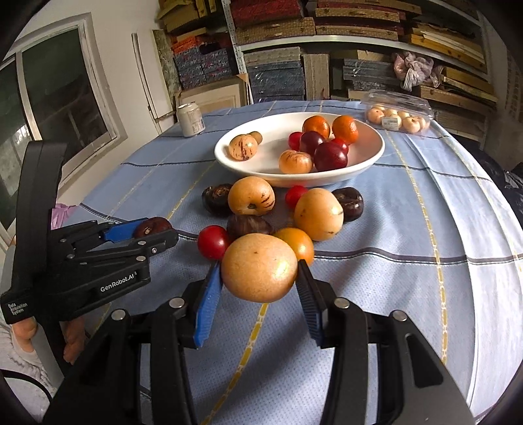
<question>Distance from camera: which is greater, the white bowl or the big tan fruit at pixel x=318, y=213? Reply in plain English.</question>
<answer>Between the big tan fruit at pixel x=318, y=213 and the white bowl, the one that lies farther from the camera is the white bowl.</answer>
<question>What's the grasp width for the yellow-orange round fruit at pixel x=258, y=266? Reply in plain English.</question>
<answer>In reality, the yellow-orange round fruit at pixel x=258, y=266 is 4.3 centimetres wide.</answer>
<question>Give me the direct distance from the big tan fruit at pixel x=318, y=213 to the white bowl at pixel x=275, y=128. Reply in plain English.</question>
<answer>The direct distance between the big tan fruit at pixel x=318, y=213 and the white bowl at pixel x=275, y=128 works out to 27.0 centimetres.</answer>
